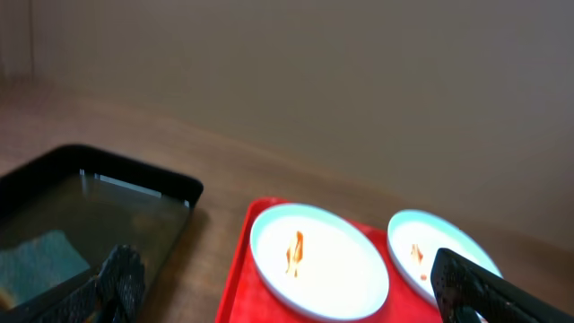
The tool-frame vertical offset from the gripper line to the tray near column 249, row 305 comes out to 18.9 centimetres down.
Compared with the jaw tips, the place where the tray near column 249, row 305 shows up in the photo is lower.
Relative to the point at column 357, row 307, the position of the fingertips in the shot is higher.
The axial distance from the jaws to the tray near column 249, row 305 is 13.1 centimetres.
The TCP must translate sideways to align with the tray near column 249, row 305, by 3.8 centimetres left.
